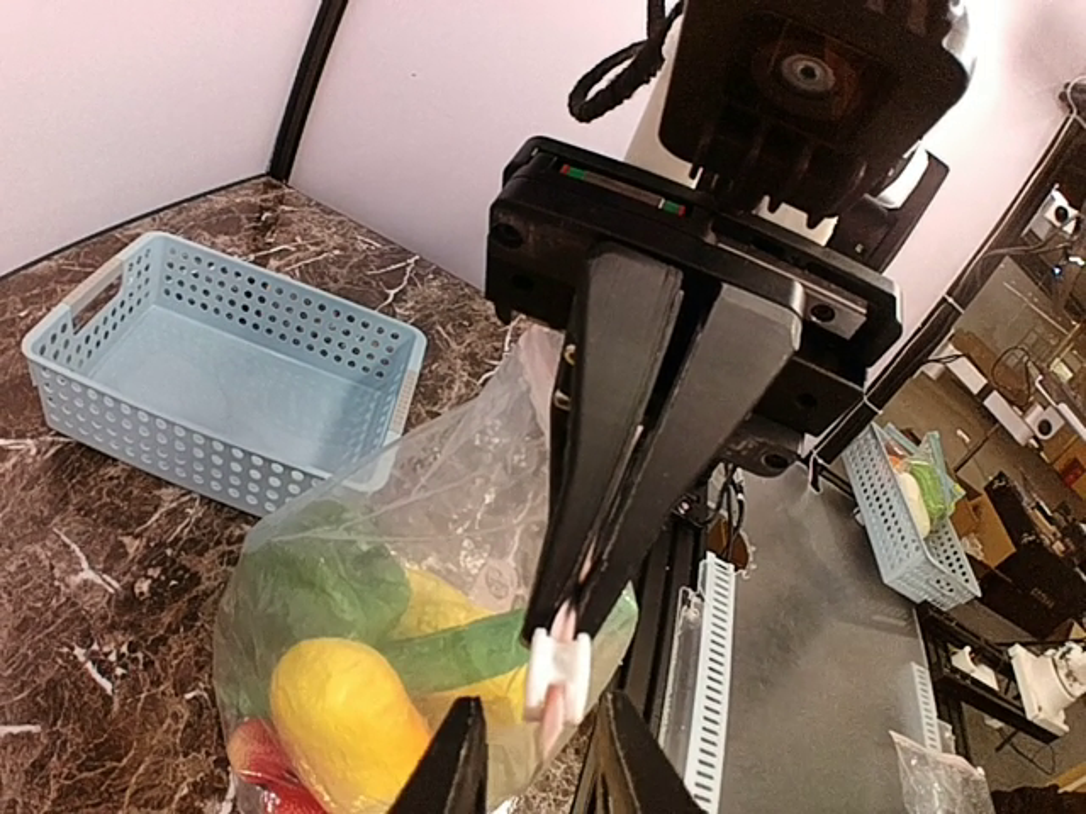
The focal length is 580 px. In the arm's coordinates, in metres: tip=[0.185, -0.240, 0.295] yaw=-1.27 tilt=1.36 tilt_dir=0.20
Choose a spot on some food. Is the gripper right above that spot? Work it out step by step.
Food: at (345, 755)
Spot straight below the gripper: (542, 718)
Offset right in the picture: about -0.020 m
Offset up in the picture: about 0.017 m (measured in the arm's xy plane; from this camera angle, the point appears below the landing spot)
Picture right, in the arm's axes = (cos(yaw), sin(yaw)) = (cos(-1.27), sin(-1.27)) = (0.296, -0.955)
Picture up, in the arm's axes = (-sin(yaw), cos(yaw)) = (0.955, 0.296)
Move = offset right * picture right + offset up * picture up = -0.020 * (0.296, -0.955) + 0.017 * (0.955, 0.296) = (0.010, 0.024) m
New position = tip + move = (0.185, -0.240) + (0.010, 0.024) = (0.195, -0.216) m
Length of the move = sqrt(0.010^2 + 0.024^2) = 0.026 m
Lined up (within 0.02 m)? 0.026 >= 0.02, so no
